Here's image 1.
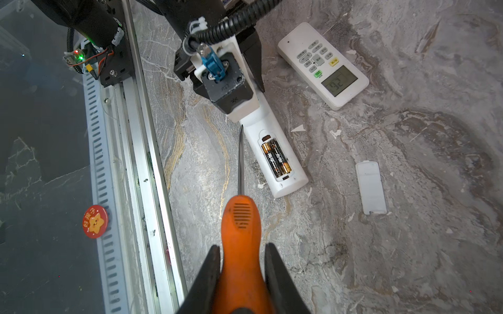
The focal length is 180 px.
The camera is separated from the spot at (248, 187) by 25 cm.
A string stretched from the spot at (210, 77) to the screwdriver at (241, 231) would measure 11 cm.
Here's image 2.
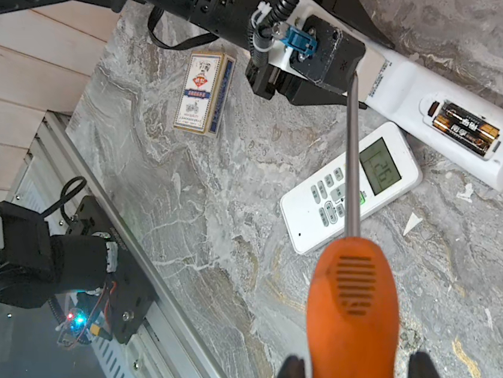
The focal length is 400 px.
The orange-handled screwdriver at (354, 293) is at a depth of 9 cm.
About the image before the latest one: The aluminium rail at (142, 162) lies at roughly 30 cm from the camera.
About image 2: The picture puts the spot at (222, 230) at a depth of 45 cm.
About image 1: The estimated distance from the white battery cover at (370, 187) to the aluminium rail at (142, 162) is 34 cm.
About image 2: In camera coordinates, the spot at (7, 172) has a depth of 81 cm.
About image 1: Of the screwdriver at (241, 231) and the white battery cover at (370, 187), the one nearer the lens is the screwdriver.
